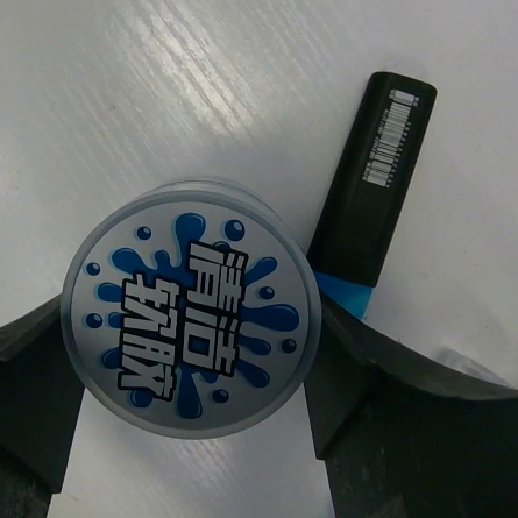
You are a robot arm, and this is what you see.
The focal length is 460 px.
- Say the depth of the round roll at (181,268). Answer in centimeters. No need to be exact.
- 10 centimeters
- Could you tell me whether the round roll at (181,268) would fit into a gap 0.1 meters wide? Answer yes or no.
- yes
